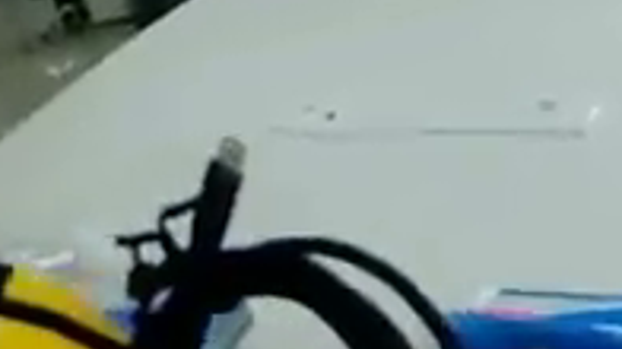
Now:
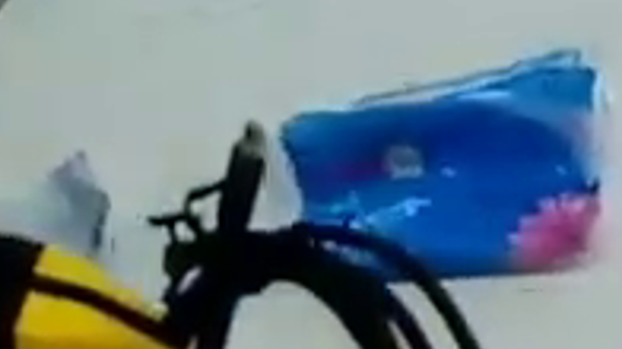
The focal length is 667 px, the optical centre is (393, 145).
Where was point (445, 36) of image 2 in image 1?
[581, 243]
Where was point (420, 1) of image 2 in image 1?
[562, 199]
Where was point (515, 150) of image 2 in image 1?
out of view
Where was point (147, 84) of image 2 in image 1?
[284, 193]
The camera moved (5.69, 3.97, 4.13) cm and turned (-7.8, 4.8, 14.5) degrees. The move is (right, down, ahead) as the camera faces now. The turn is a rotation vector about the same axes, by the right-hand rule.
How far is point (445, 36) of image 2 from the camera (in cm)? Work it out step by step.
Same point in image 1: (581, 243)
Lens distortion: too large to triangulate
Depth: about 35.9 cm
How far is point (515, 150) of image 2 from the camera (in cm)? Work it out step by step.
Same point in image 1: out of view, so can't triangulate
Depth: about 25.7 cm
